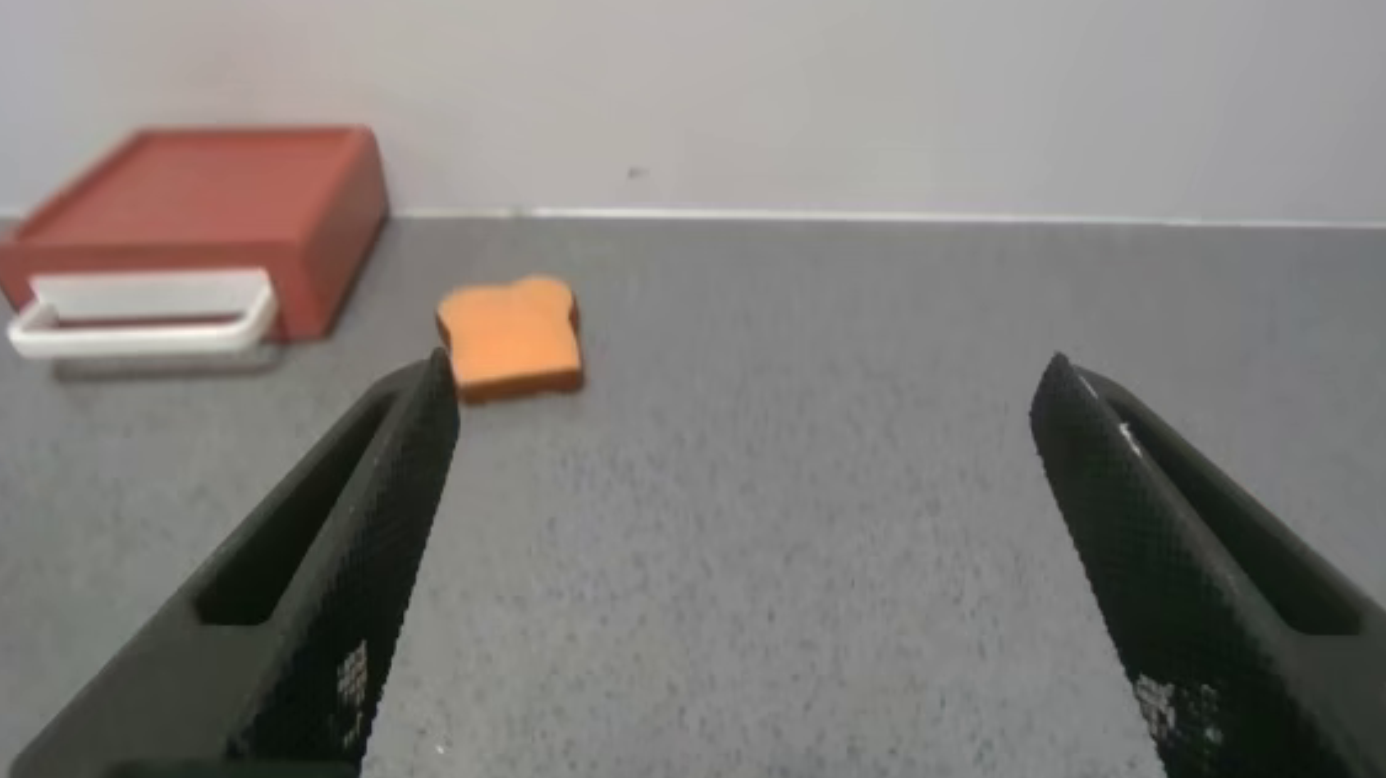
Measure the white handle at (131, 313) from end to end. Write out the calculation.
Physical span ≈ 15.9 cm
Opposite edges: (15, 317), (276, 310)
Apparent span = √((276 − 15)² + (317 − 310)²) = 261 px
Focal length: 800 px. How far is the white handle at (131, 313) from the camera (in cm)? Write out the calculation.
Distance = focal length × physical span / apparent span = 800 × 15.9 / 261 = 48.7 cm
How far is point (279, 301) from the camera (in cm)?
53.5
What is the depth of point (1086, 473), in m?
0.110
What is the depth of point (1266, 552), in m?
0.084
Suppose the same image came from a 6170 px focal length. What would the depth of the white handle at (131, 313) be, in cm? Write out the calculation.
Distance = focal length × physical span / apparent span = 6170 × 15.9 / 261 = 375.9 cm
